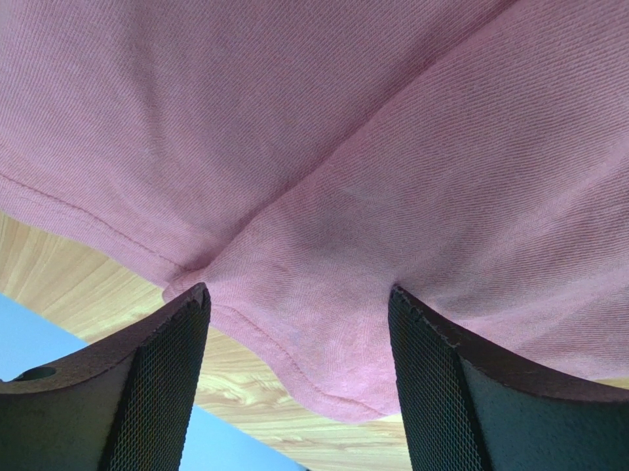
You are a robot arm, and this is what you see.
1. Give the depth of the pink shirt located at (387, 137) relative to the camera. [cm]
Approximately 9.7 centimeters.
2. Give the depth of the surface at (150, 38) relative to the camera. [cm]
Approximately 9.7 centimeters.
3. Give the depth of the surface at (569, 174) relative to the camera. [cm]
Approximately 9.0 centimeters.
4. Give the depth of the surface at (125, 449) relative to the camera. [cm]
Approximately 7.7 centimeters.
5. Give the depth of the surface at (351, 405) relative to the camera. [cm]
Approximately 20.5 centimeters.
6. Give the depth of the surface at (189, 103) relative to the camera. [cm]
Approximately 10.9 centimeters.
7. Checking: how far is the surface at (291, 315) from my camera right now? [cm]
It's 16.3 centimeters away.
8. Distance from the pink shirt located at (387, 137) to the surface at (351, 405)? [cm]
Approximately 15.0 centimeters.
